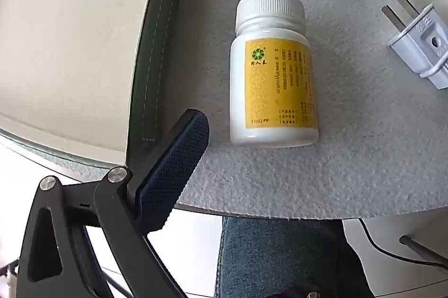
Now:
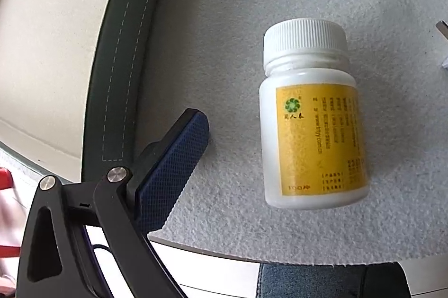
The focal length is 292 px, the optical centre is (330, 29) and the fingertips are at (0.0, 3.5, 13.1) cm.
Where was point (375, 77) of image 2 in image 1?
[327, 49]
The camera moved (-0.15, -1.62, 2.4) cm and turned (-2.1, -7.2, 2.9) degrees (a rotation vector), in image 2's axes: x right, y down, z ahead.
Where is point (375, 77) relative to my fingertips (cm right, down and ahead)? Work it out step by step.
In image 1: (327, 49)
Lens distortion: small
With the camera's turn undone = (327, 49) rotated by (2.1, 7.2, -2.9) degrees = (365, 38)
Shift in y = 38 − 77 = -39 px
Pixels from centre = 38 − 29 = 9 px
Depth = (focal length × move down − pixels from centre × move ahead) ÷ shift = (292 × (-1.62) − 9 × 2.4) ÷ (-39) = (-473.04 − 21.6) ÷ (-39) = -494.64 ÷ (-39) = 12.7 cm
Right of the camera = (x − centre x) × depth ÷ focal length = (375 − 330) × 12.7 ÷ 292 = 2.0 cm
Down from the camera = (y − centre y) × depth ÷ focal length = (77 − 29) × 12.7 ÷ 292 = 2.1 cm
Offset = (right, down, depth) − fingertips = (2.0, 2.1, 12.7) − (0.0, 3.5, 13.1) = (2.0, -1.4, -0.4) cm
Would the fingertips close on that exact spot? maybe
